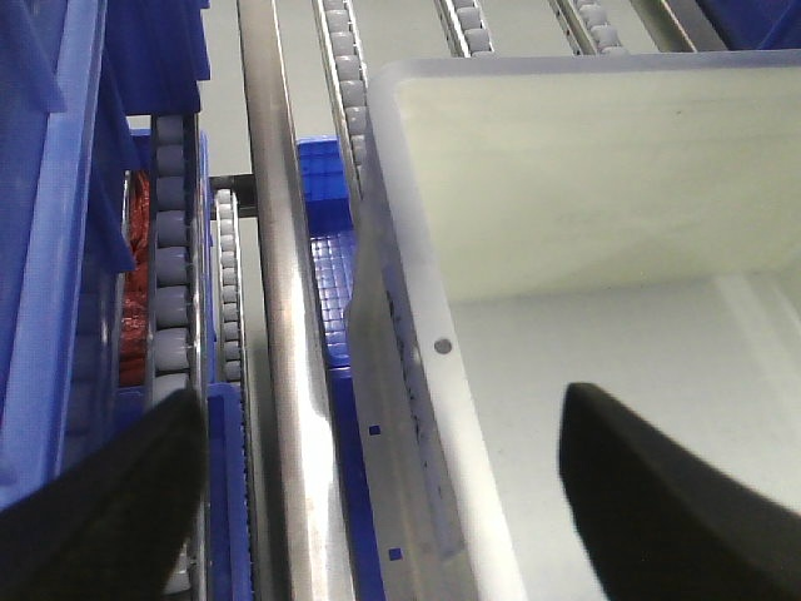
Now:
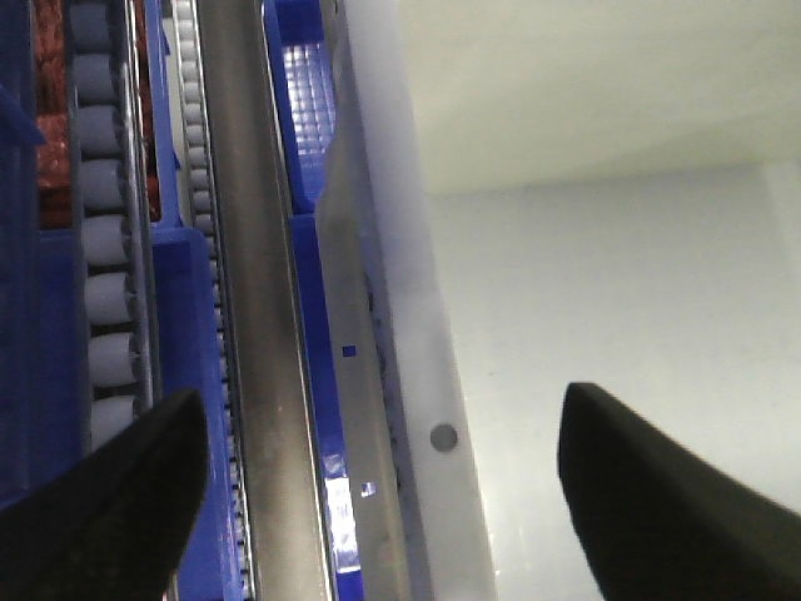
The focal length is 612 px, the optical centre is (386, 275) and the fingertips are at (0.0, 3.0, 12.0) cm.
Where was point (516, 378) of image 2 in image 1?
[522, 455]
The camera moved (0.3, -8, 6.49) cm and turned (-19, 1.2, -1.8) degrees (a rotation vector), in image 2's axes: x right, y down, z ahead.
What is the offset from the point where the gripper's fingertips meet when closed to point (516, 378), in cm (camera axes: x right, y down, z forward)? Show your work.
Match in image 1: (522, 455)
Lens distortion: small
Without the rotation = (522, 455) rotated by (19, -1.2, 1.8) degrees = (501, 251)
Disparity in y = 251 - 378 = -127 px
Pixels from centre = 251 - 275 = -24 px
Depth = (focal length × move down - pixels from centre × move ahead) / disparity = (612 × (-8) - (-24) × 6.49) / (-127) = (-4896 - (-155.76)) / (-127) = -4740.24 / (-127) = 37.3 cm
Right of the camera = (x - centre x) × depth / focal length = (516 - 386) × 37.3 / 612 = 7.9 cm
Down from the camera = (y - centre y) × depth / focal length = (378 - 275) × 37.3 / 612 = 6.3 cm
From the fingertips = (right, down, depth) - fingertips = (7.9, 6.3, 37.3) - (0.0, 3.0, 12.0) = (7.9, 3.3, 25.3) cm
Between the fingers? no
